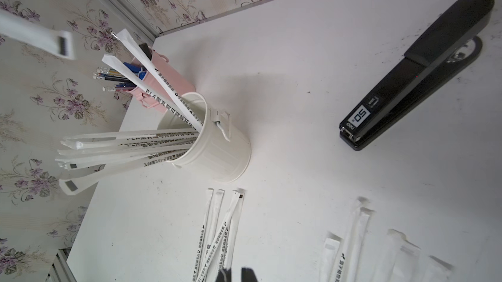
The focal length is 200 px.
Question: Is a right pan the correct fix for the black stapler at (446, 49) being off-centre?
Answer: Yes

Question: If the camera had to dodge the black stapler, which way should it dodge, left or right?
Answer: Left

